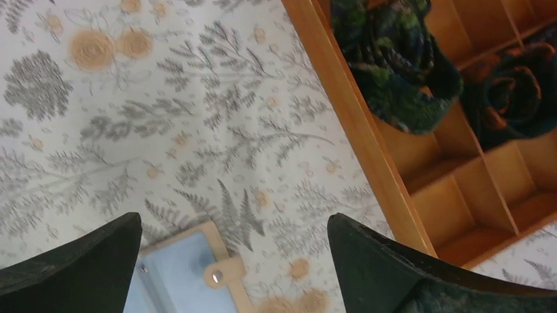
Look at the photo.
(1) If the camera had to face the tray at column 466, row 199 squarely, which way would it rotate, right or left?
Solution: right
(2) After a horizontal flip (left swapped with right), which half of the image would the part of the tray at column 466, row 199 be in, right or left?
Solution: left
